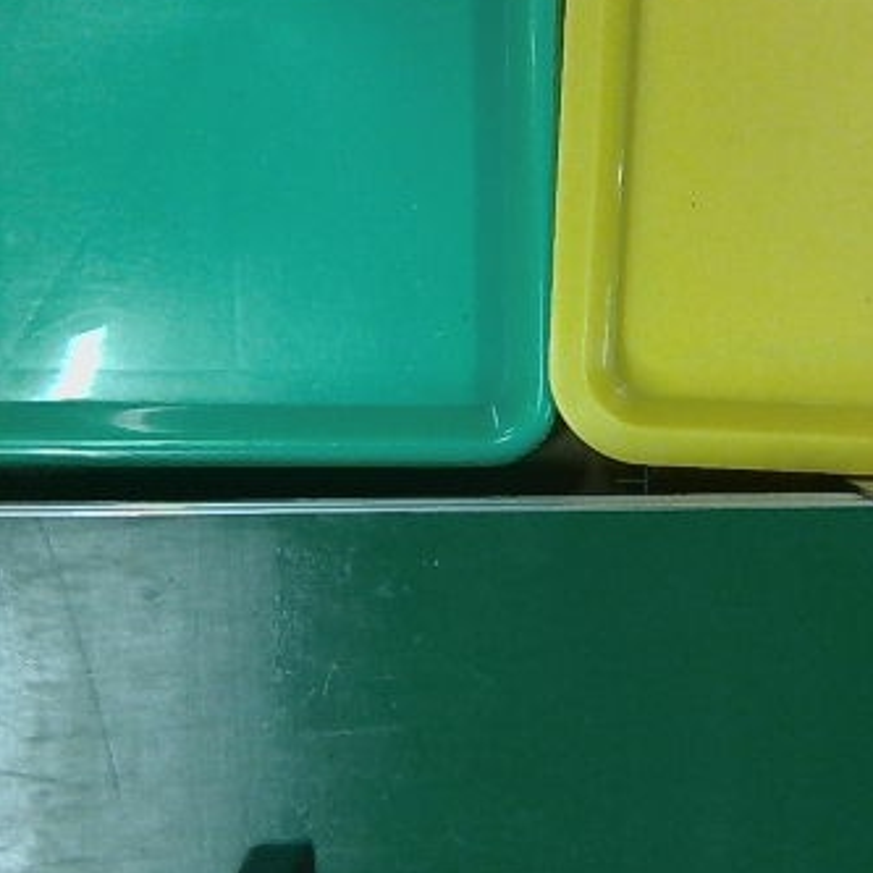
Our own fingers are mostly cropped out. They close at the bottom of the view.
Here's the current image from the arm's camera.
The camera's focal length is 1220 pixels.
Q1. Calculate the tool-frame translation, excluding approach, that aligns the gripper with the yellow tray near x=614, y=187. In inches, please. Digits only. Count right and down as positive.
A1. [-0.1, -4.4]

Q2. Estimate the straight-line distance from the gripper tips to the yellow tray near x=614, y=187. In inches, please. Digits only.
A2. 13.3

